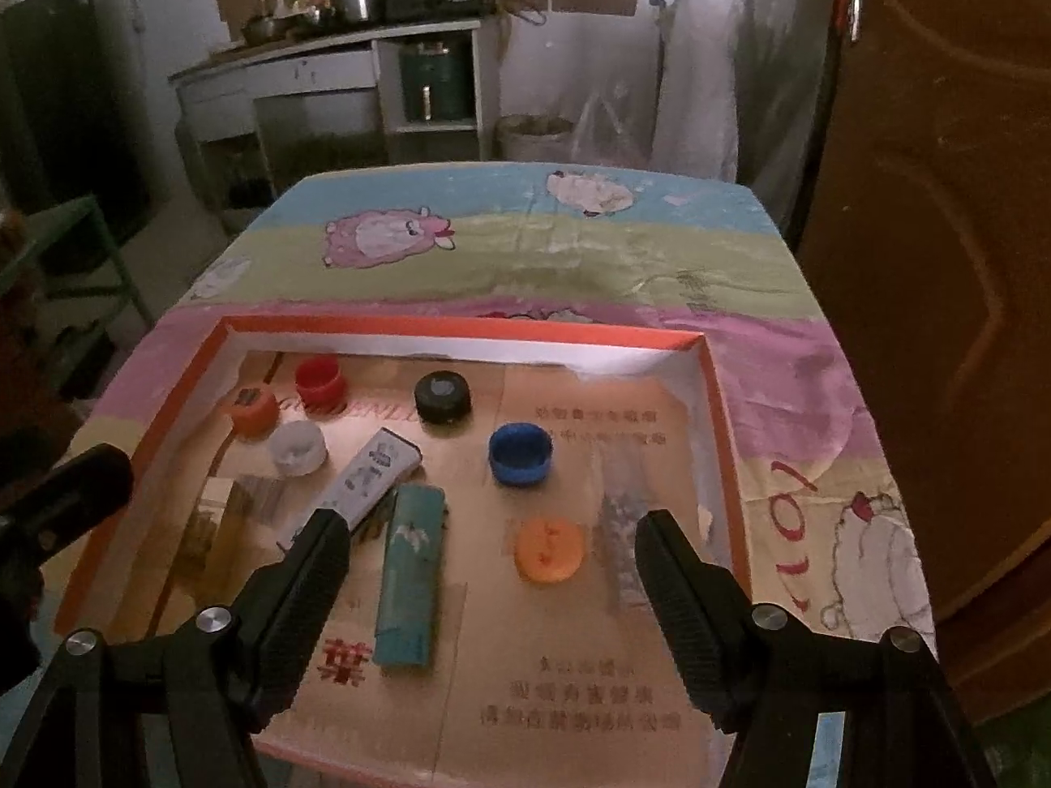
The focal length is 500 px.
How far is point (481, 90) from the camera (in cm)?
140.2
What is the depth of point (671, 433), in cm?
24.5
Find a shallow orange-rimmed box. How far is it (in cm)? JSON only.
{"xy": [552, 699], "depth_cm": 16.4}
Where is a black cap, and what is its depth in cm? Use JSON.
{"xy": [444, 391], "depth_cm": 26.1}
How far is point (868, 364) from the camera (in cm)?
62.3
